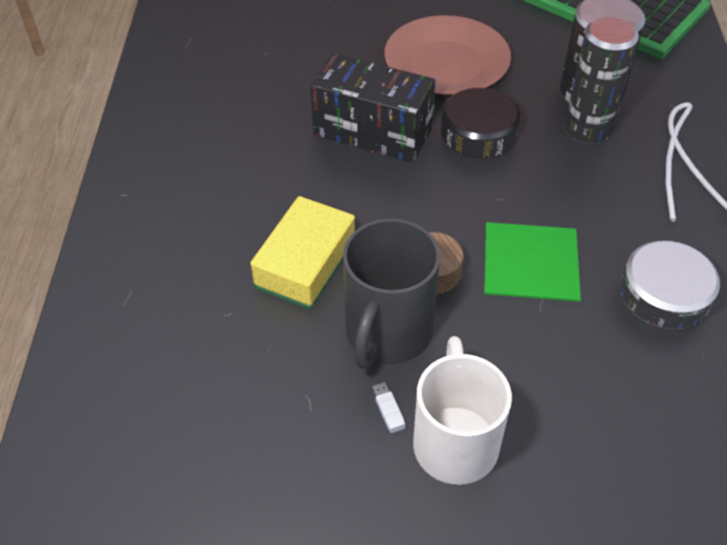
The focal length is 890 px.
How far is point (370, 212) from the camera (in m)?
0.92
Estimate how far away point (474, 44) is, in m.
1.08
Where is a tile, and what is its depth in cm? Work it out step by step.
Position in the image: (532, 262)
Edge pixels: (485, 258), (577, 265)
Apparent size = √((577 - 485)² + (265 - 258)²) = 92 px
Physical size ≈ 9.0 cm
Depth = focal length × physical size / apparent size = 890 × 9.0 / 92 = 87.1 cm
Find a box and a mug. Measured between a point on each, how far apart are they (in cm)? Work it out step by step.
Box: pixel (373, 106), depth ≈ 92.5 cm
Mug: pixel (460, 408), depth ≈ 76.9 cm
Offset across the image ≈ 30.1 cm
Depth offset = 92.5 - 76.9 = 15.6 cm
Total distance = √(offset across the image² + depth offset²) = √(30.1² + 15.6²) = 33.9 cm
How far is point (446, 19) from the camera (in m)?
1.10
